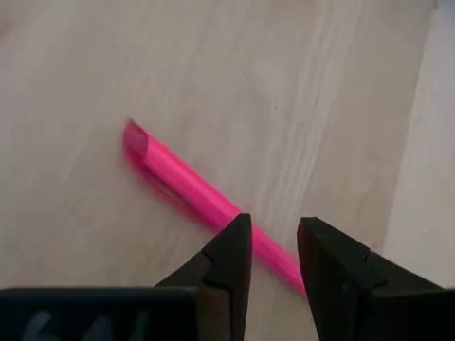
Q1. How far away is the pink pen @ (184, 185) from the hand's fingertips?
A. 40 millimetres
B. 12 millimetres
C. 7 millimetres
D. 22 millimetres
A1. A

